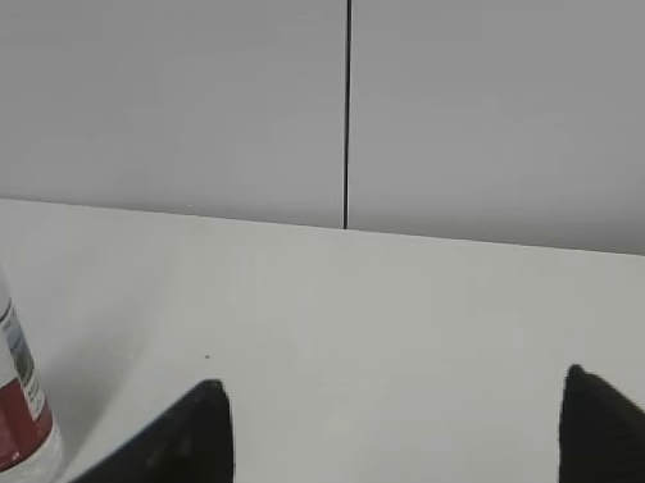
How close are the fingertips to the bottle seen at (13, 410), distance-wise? About 297 mm straight-line.
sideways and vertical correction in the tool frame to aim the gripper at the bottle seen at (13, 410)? The gripper should go 199 mm left and 125 mm down.
